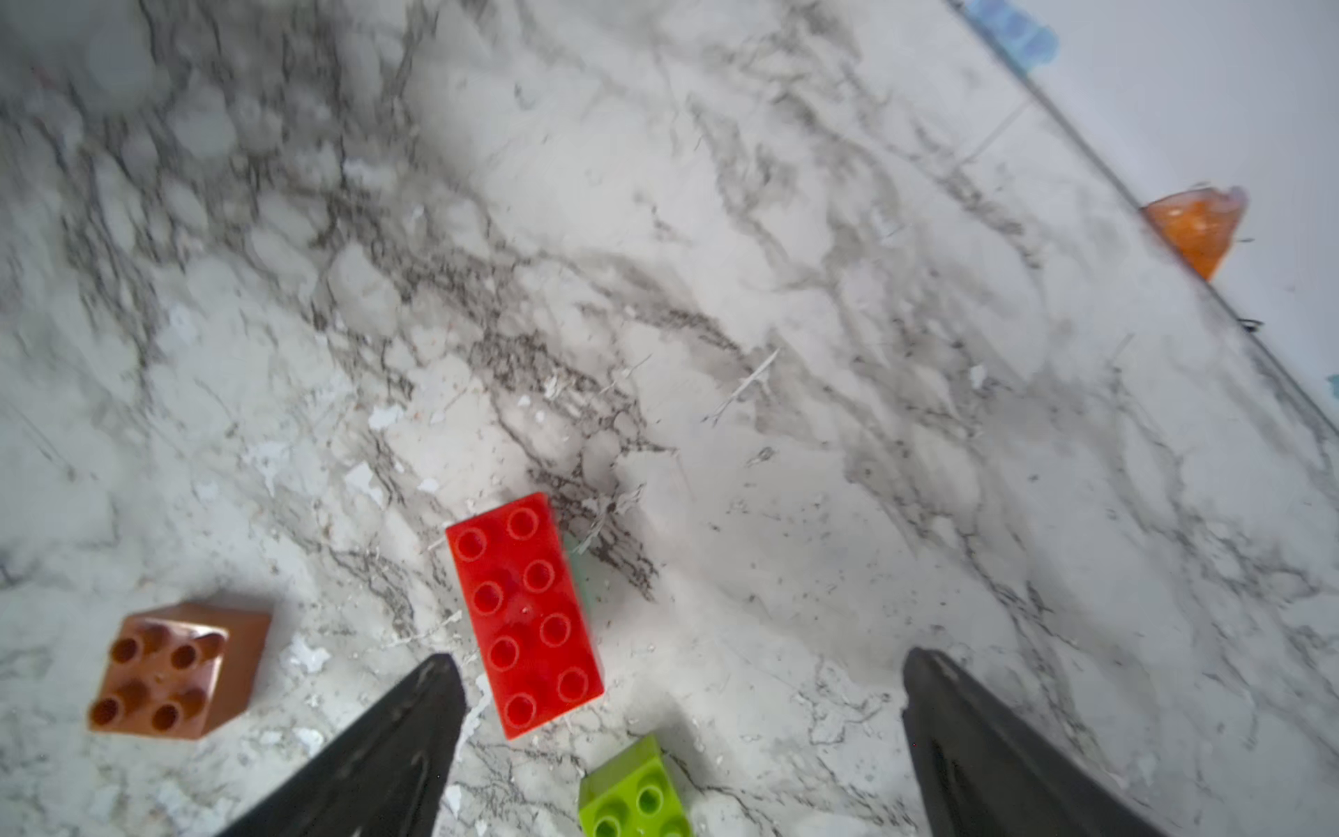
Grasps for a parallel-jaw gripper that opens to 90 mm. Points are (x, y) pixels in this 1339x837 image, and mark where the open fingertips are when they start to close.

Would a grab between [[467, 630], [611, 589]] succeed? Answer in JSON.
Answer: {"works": true}

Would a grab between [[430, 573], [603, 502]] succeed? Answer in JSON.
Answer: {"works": true}

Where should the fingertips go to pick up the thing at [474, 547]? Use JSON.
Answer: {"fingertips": [[461, 627], [607, 566]]}

